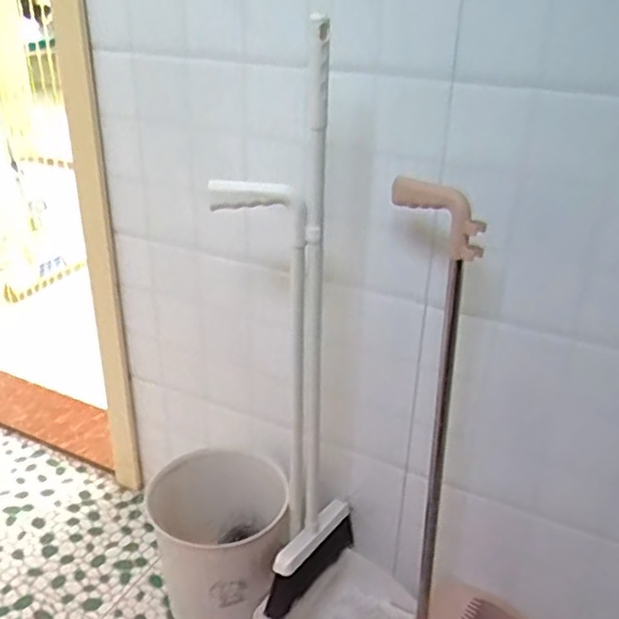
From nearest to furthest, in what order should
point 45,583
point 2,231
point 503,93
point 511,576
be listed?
1. point 503,93
2. point 511,576
3. point 45,583
4. point 2,231

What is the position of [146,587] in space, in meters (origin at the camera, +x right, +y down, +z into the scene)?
(-0.290, 0.493, 1.149)

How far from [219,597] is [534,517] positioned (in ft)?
1.649

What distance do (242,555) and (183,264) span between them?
47.7 cm

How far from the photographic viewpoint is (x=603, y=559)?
97.0 centimetres

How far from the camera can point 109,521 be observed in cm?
129.0

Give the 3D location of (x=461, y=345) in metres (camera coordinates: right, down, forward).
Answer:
(0.218, 0.052, 0.936)

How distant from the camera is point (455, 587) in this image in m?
1.037

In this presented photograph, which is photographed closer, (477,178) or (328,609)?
(477,178)

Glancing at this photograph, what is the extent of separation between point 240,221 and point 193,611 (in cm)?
64.5

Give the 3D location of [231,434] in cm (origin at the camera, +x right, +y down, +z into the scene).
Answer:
(-14.4, 23.1, 119.7)

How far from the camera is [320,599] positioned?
3.710ft

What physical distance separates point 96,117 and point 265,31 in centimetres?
33.2

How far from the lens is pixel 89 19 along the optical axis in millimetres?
986

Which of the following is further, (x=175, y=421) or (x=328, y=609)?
(x=175, y=421)

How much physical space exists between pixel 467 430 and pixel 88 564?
73.8cm

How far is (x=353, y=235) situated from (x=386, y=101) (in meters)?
0.188

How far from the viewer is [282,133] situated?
2.969 feet

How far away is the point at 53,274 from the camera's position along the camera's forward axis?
2.137 m

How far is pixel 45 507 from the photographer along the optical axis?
4.318 ft

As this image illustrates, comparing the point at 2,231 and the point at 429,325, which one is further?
the point at 2,231

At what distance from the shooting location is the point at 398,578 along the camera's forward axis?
1.126 m

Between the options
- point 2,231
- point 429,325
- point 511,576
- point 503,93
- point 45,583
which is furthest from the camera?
point 2,231
